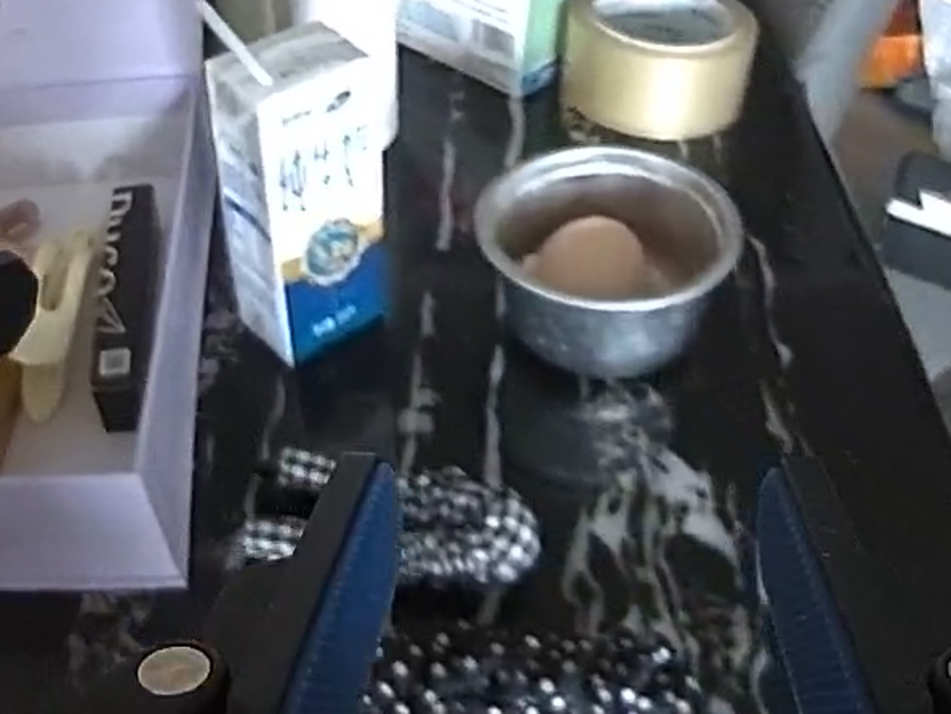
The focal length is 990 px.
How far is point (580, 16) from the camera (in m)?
0.514
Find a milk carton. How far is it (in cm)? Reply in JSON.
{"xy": [301, 191], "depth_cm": 32.7}
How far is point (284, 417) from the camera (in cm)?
35.1
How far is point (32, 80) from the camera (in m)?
0.400
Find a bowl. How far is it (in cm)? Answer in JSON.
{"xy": [684, 220], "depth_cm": 39.5}
